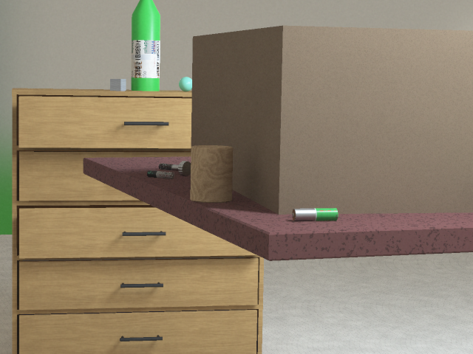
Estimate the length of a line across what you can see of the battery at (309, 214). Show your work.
Physical span ≈ 5.2 cm
Edges: (292, 214), (337, 214)
Apparent span = 337 - 292 = 45 px
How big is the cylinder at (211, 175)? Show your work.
Physical span ≈ 7.2 cm
Edges: (211, 145), (211, 202)
Apparent span = 202 - 145 = 57 px
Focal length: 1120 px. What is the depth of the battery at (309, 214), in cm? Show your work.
Depth = focal length · physical span / apparent span = 1120 · 5.2 / 45 = 129.4 cm
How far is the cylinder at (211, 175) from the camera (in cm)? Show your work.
Depth = focal length · physical span / apparent span = 1120 · 7.2 / 57 = 141.5 cm
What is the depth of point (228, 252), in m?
3.386
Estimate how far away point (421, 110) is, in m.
1.339
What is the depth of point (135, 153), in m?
3.350
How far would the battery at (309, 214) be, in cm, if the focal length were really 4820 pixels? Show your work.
Depth = focal length · physical span / apparent span = 4820 · 5.2 / 45 = 557.0 cm
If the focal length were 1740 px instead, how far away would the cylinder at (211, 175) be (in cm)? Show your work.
Depth = focal length · physical span / apparent span = 1740 · 7.2 / 57 = 219.8 cm
